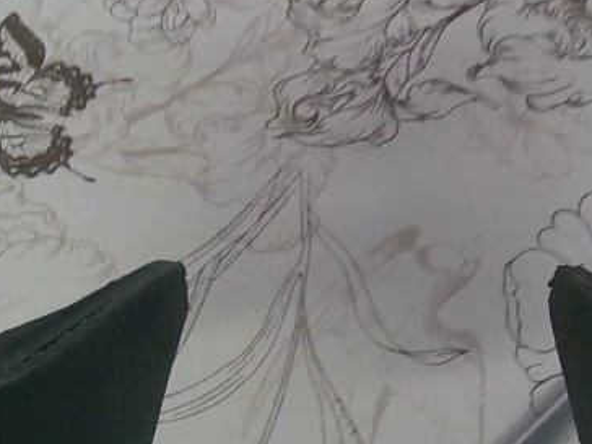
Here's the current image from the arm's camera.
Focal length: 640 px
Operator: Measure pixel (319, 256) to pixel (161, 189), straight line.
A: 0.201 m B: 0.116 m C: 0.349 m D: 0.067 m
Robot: D
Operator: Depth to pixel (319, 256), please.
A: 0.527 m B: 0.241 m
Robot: B
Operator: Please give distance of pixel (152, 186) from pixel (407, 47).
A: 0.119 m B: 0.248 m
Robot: A
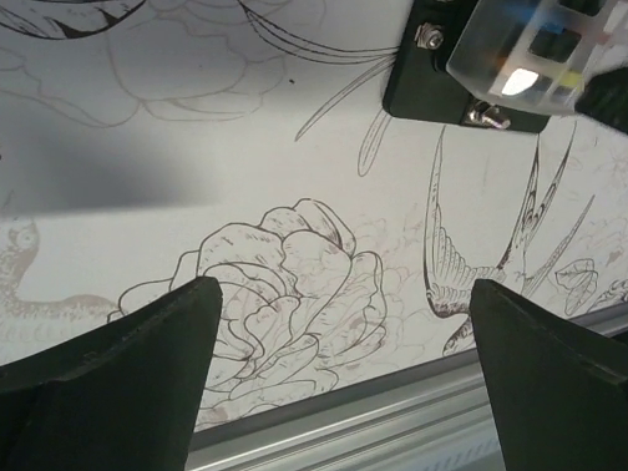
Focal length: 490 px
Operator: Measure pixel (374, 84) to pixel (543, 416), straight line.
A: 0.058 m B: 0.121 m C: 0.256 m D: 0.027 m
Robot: B
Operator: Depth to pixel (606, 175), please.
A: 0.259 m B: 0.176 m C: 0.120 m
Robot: A
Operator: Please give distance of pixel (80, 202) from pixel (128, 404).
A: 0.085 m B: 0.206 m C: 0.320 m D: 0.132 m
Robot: A
